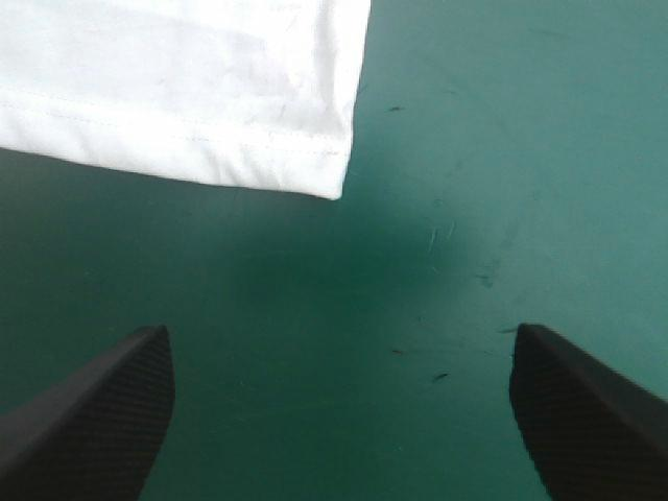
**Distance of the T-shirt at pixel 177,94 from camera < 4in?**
Nope

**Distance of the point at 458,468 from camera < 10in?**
Yep

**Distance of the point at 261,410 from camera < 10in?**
Yep

